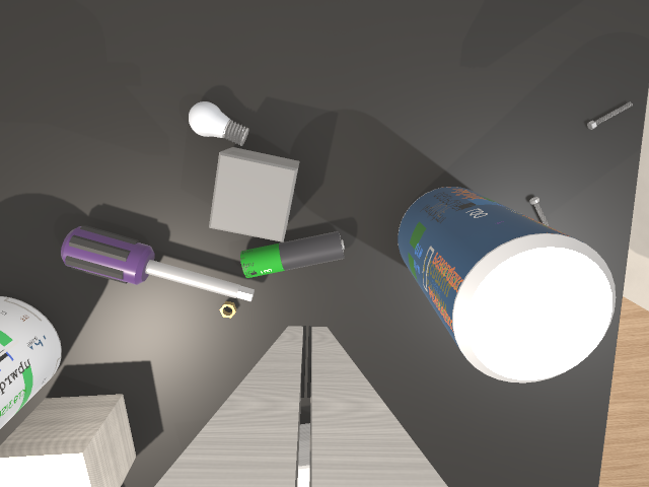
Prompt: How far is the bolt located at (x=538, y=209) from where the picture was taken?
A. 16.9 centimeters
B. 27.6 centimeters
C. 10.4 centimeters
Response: B

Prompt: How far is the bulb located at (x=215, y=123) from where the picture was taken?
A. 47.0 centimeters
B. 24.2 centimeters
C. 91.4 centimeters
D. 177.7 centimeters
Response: B

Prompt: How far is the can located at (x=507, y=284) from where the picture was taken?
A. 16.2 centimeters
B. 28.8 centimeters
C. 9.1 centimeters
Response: A

